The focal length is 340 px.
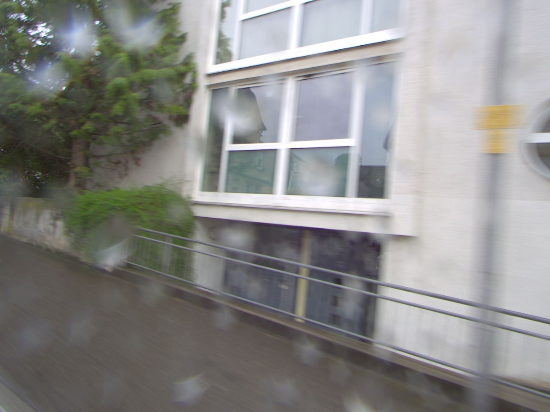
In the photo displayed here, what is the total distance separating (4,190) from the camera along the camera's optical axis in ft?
37.2

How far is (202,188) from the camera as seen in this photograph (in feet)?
25.2

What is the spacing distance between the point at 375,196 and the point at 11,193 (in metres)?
11.0

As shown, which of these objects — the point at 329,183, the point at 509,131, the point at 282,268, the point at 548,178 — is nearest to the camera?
the point at 509,131

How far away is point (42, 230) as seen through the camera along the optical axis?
7.92 metres

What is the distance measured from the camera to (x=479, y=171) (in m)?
4.73

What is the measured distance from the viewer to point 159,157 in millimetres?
8481

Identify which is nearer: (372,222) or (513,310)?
(513,310)

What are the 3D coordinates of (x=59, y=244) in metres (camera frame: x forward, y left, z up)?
(7.36, 4.47, -0.78)

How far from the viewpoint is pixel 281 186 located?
21.3ft

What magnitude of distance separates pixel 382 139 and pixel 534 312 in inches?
124

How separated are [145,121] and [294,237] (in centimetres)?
445

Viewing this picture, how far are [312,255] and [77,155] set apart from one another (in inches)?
252

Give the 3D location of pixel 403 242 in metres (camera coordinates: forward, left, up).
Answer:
(5.21, -2.03, -0.56)

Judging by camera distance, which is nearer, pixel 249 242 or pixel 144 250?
pixel 144 250

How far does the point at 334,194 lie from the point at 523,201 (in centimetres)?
273

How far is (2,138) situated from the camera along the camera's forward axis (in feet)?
29.6

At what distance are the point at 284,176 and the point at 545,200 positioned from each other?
4.07m

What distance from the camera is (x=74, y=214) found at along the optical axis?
6500 mm

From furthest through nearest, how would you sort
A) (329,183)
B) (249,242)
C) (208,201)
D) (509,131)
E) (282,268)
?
(282,268) → (249,242) → (208,201) → (329,183) → (509,131)

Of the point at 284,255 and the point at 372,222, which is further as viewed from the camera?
the point at 284,255

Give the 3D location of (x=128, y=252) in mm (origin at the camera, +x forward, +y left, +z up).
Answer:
(6236, 2607, -805)

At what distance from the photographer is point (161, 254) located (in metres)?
6.59
